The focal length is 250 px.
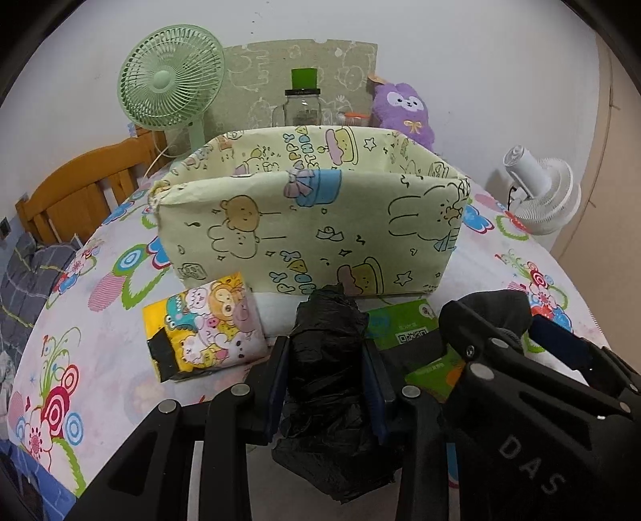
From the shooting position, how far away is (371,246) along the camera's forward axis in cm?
14.7

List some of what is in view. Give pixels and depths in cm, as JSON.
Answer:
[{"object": "open pale-yellow cartoon-print fabric box", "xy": [309, 229], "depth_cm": 13.7}]

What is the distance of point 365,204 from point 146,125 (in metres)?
0.470

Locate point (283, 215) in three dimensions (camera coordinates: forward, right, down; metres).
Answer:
(0.130, -0.021, -0.035)

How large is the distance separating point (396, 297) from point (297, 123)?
0.411 metres

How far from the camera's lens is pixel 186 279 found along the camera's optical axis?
0.523 feet

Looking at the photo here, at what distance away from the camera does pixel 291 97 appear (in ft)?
1.254

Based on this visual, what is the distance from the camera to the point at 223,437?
5.3 cm

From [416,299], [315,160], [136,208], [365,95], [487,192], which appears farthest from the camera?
[365,95]

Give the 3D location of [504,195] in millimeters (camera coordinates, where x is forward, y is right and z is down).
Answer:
(709, 692, -322)

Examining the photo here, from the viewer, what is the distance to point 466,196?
125 millimetres

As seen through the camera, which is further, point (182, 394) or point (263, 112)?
point (263, 112)

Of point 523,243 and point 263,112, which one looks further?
point 263,112

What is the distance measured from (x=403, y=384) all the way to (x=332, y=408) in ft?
0.100

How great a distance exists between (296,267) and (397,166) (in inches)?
6.02

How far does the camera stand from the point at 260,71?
426 millimetres

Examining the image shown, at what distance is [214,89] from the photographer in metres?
0.309

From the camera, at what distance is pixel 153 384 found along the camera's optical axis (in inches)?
5.11
